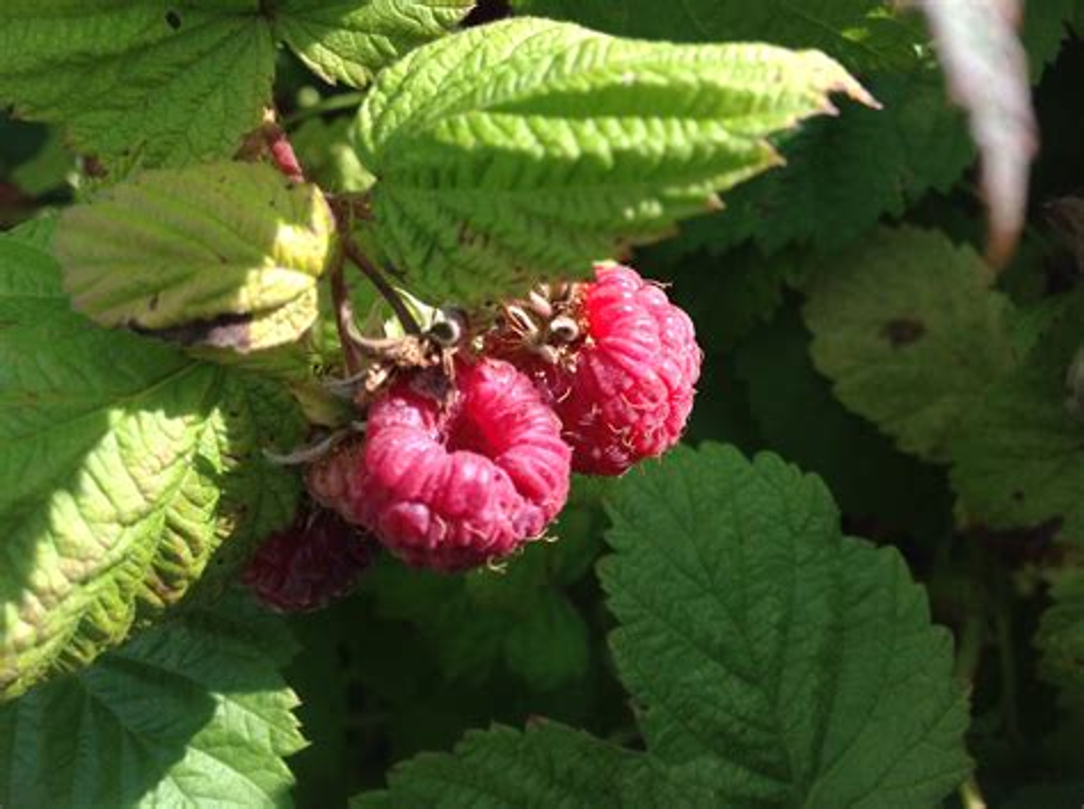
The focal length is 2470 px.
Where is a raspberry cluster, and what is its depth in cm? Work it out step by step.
Location: (513, 421)
Edge pixels: (344, 517), (687, 316)
Size in the image = sqrt((687 - 344)**2 + (517 - 316)**2) = 398 px
True size ~ 3.2 cm
Depth = focal length * true size / size in the image = 2470 * 3.2 / 398 = 19.9 cm
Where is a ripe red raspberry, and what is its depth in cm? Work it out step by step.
Location: (453, 469)
Edge pixels: (321, 499), (563, 442)
Size in the image = sqrt((563 - 321)**2 + (499 - 442)**2) = 249 px
True size ~ 2.0 cm
Depth = focal length * true size / size in the image = 2470 * 2.0 / 249 = 19.8 cm
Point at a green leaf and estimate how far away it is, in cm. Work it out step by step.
Location: (568, 147)
Edge pixels: (376, 188), (851, 78)
Size in the image = sqrt((851 - 376)**2 + (188 - 78)**2) = 488 px
True size ~ 3.8 cm
Depth = focal length * true size / size in the image = 2470 * 3.8 / 488 = 19.2 cm
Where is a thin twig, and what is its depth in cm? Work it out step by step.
Location: (344, 318)
Edge pixels: (339, 254), (353, 375)
Size in the image = sqrt((353 - 339)**2 + (375 - 254)**2) = 122 px
True size ~ 1.0 cm
Depth = focal length * true size / size in the image = 2470 * 1.0 / 122 = 20.2 cm
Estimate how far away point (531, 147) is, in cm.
19.3
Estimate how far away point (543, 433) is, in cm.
19.8
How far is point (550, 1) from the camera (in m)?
0.249
